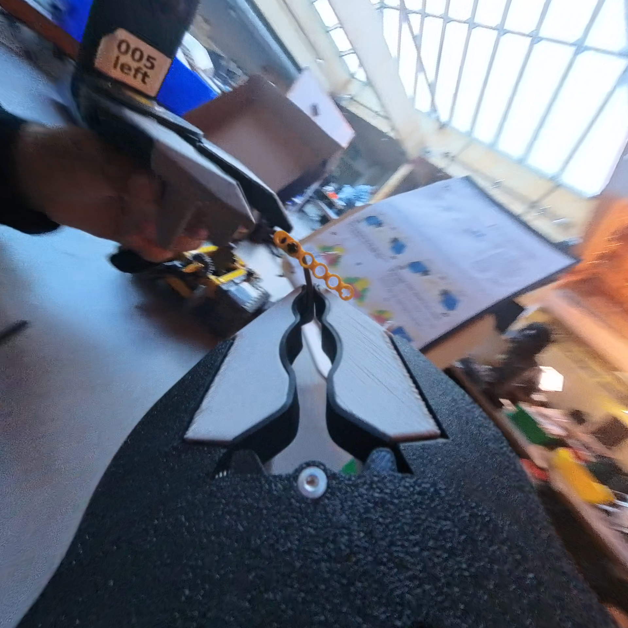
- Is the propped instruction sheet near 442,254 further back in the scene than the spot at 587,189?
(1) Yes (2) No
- (2)
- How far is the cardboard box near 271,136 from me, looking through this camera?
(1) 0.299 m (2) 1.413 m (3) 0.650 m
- (3)
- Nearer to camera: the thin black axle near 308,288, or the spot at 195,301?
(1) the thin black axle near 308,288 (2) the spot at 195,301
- (1)
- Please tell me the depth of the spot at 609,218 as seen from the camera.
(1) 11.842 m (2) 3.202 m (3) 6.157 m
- (2)
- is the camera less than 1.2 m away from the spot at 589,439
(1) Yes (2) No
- (2)
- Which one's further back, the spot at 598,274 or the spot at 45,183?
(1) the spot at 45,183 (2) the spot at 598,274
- (2)
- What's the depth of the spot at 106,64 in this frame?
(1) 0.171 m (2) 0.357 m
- (1)
